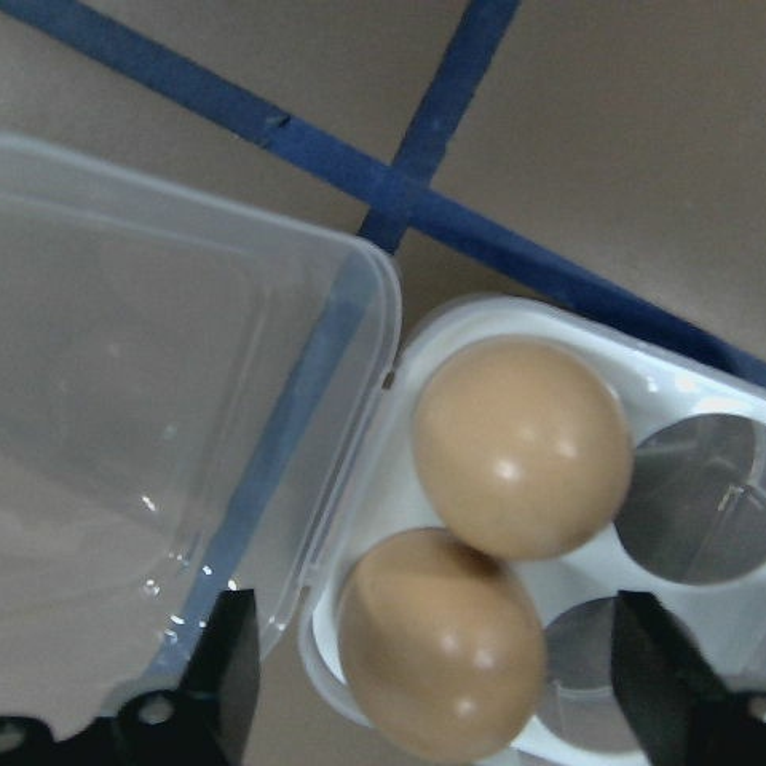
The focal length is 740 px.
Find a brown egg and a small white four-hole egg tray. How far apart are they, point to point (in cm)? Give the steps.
Brown egg: pixel (442, 653), depth ≈ 14.0 cm
Small white four-hole egg tray: pixel (744, 621), depth ≈ 16.4 cm
Offset across the image ≈ 7.0 cm
Depth offset = 16.4 - 14.0 = 2.4 cm
Distance = √(offset across the image² + depth offset²) = √(7.0² + 2.4²) = 7.4 cm
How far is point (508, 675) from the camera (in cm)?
14.1
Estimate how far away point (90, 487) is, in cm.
19.1
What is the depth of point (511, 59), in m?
0.167
